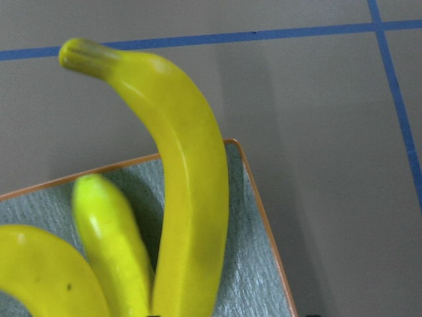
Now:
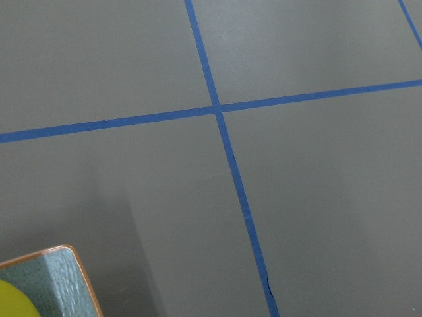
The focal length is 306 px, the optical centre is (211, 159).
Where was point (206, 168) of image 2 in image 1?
[364, 91]
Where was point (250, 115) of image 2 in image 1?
[417, 36]
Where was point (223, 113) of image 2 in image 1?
[385, 32]
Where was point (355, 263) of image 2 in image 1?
out of view
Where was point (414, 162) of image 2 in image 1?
out of view
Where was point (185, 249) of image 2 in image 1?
[338, 178]
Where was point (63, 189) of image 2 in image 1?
[211, 99]
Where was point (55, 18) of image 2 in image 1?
out of view
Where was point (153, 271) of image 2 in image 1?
[302, 196]
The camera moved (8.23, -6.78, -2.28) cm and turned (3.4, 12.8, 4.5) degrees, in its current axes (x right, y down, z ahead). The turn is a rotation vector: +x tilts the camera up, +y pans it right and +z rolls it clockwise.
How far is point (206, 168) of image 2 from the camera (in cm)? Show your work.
In image 1: (364, 91)
Lens distortion: small
Without the rotation = (364, 91) rotated by (-3.4, -12.8, -4.5) degrees = (280, 106)
Parallax in x = 280 - 206 = 74 px
Pixels from centre = 280 - 211 = 69 px
Depth = (focal length * move right - pixels from centre * move ahead) / parallax = (306 * 8.23 - 69 * (-2.28)) / 74 = (2518.38 - (-157.32)) / 74 = 2675.7 / 74 = 36.2 cm
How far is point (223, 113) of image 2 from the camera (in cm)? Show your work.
In image 1: (385, 32)
Lens distortion: small
Without the rotation = (385, 32) rotated by (-3.4, -12.8, -4.5) degrees = (293, 54)
Parallax in x = 293 - 223 = 70 px
Pixels from centre = 293 - 211 = 82 px
Depth = (focal length * move right - pixels from centre * move ahead) / parallax = (306 * 8.23 - 82 * (-2.28)) / 70 = (2518.38 - (-186.96)) / 70 = 2705.34 / 70 = 38.6 cm
